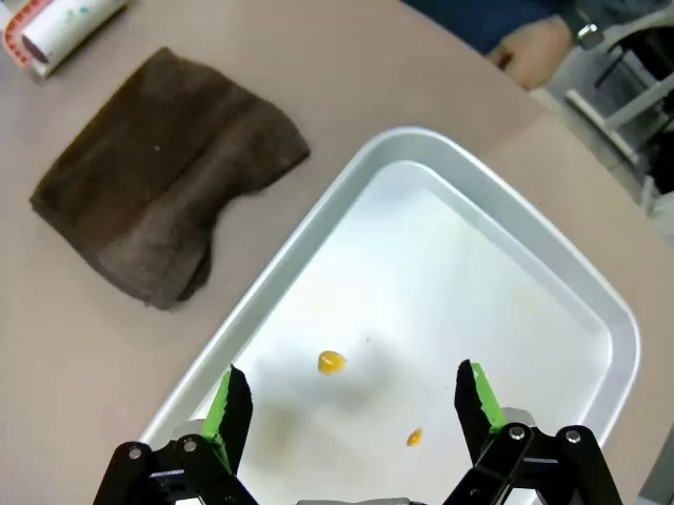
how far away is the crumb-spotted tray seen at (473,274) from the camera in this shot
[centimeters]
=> Roughly 26.9 cm
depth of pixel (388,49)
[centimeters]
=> Roughly 29.7 cm
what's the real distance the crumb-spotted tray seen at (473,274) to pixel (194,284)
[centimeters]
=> Roughly 19.6 cm
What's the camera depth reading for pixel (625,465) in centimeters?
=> Roughly 26.0 cm
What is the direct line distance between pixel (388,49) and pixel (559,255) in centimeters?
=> Roughly 22.4 cm
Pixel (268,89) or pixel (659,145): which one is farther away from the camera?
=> Pixel (659,145)
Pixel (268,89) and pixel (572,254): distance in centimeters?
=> Roughly 27.1 cm
